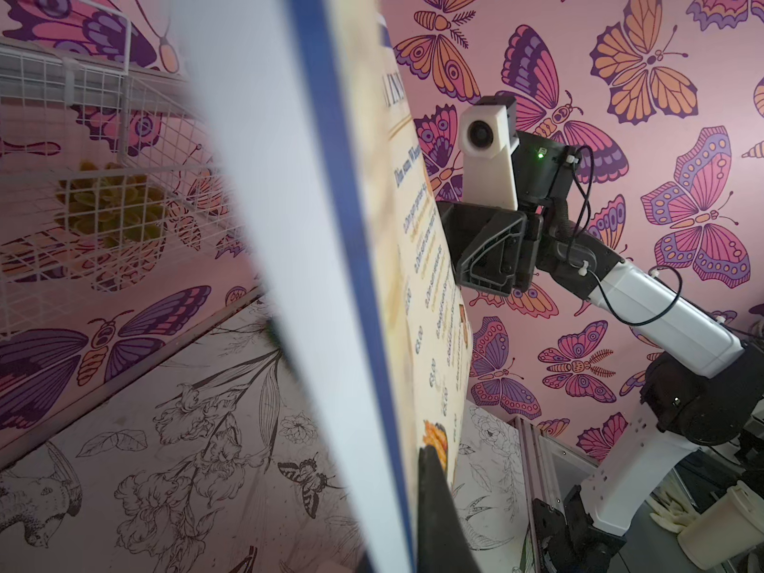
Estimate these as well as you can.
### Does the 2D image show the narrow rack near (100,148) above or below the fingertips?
Above.

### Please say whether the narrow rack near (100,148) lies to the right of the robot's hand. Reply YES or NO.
NO

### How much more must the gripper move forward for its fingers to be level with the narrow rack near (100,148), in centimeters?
Approximately 29.5cm.

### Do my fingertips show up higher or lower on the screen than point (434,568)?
Higher.

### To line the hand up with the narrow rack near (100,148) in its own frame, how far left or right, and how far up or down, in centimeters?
33.1cm left / 5.3cm up.

